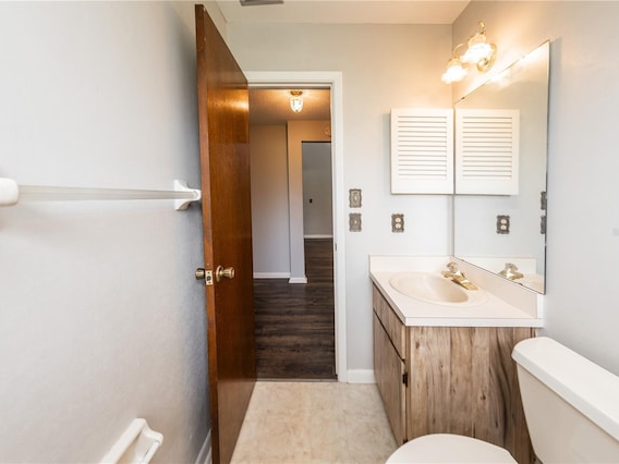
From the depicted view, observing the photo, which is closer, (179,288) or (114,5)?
(114,5)

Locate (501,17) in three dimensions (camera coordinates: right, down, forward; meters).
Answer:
(0.92, -1.02, 1.42)

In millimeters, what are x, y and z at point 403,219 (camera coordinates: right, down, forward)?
(618, -82, 1941)

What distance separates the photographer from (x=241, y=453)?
146 cm

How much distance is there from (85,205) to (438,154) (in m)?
1.83

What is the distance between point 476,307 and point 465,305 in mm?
45

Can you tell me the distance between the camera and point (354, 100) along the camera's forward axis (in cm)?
189

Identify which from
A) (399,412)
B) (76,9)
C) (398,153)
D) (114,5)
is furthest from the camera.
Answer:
(398,153)

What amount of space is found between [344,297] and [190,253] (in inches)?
43.2

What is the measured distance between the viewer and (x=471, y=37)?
155 cm

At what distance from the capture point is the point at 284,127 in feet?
14.0

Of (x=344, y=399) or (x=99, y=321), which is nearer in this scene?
(x=99, y=321)

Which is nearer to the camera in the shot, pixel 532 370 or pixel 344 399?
pixel 532 370

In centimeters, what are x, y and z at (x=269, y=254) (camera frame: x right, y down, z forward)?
(-61, 34, 447)

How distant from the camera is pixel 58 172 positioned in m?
0.61

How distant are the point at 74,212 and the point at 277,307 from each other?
2.91 m

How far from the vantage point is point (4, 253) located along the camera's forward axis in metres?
0.49

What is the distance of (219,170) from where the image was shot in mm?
1219

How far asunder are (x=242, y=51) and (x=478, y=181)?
1.64m

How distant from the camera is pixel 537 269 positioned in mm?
1220

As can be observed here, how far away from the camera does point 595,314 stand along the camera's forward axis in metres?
0.97

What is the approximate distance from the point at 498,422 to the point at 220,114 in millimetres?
1727

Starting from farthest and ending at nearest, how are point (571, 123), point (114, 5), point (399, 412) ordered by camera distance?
1. point (399, 412)
2. point (571, 123)
3. point (114, 5)
